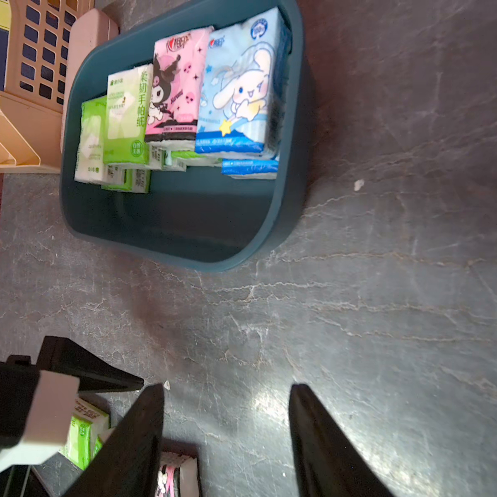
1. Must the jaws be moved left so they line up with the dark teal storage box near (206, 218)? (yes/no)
yes
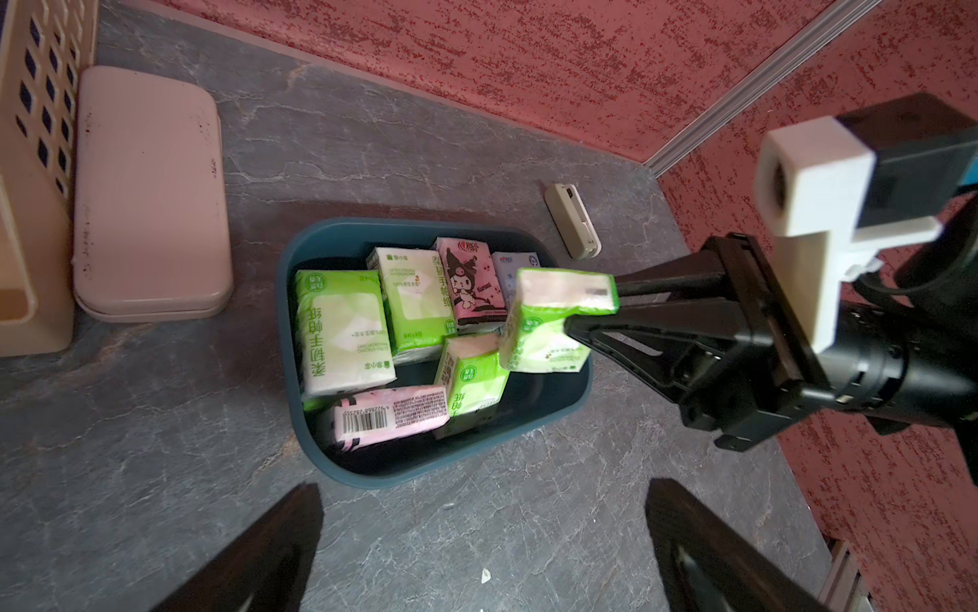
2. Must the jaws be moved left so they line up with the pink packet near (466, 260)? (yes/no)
yes
